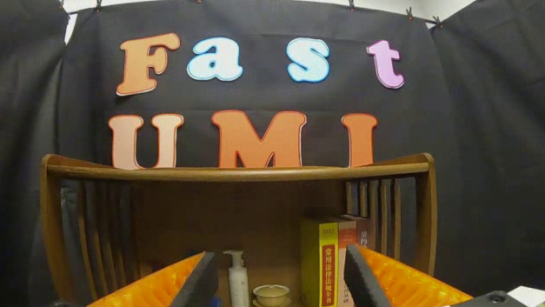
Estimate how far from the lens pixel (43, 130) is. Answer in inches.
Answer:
36.0 inches
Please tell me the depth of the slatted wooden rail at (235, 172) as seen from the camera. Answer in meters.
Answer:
0.345 meters
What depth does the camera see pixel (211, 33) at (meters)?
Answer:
1.128 meters
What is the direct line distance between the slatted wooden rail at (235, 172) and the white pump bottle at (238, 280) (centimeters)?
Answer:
42.1 centimeters
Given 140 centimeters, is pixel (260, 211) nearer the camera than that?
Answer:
Yes
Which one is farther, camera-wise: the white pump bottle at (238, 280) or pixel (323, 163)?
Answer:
Pixel (323, 163)
